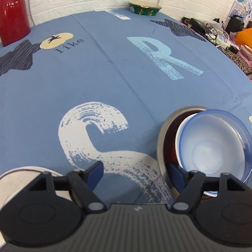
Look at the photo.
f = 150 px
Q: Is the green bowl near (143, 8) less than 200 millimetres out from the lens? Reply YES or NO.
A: NO
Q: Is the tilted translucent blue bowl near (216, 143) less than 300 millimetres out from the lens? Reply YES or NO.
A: YES
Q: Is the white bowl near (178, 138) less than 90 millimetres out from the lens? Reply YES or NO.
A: NO
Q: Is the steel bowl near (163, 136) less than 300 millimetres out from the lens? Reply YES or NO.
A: YES
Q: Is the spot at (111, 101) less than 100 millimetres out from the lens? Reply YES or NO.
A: NO
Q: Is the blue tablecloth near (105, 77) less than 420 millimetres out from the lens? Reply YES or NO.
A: YES
